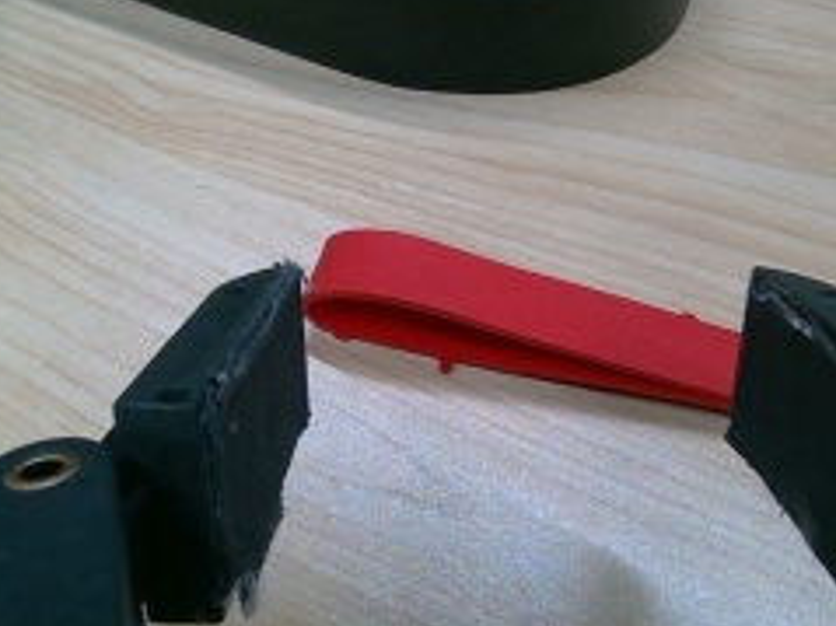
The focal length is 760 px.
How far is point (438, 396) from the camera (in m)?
0.138
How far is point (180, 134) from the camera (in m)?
0.178
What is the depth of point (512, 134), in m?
0.188
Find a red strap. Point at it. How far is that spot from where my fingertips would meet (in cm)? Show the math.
Where the fingertips would meet: pixel (520, 337), depth ≈ 11.2 cm
Red strap: pixel (414, 295), depth ≈ 13.4 cm
Forward = object depth - fingertip depth = 13.4 - 11.2 = 2.2 cm
Right of the fingertips ≈ -1.7 cm
Down from the fingertips ≈ -0.6 cm
Distance = sqrt(forward^2 + right^2 + down^2) = sqrt(2.2^2 + (-1.7)^2 + (-0.6)^2) = 2.8 cm
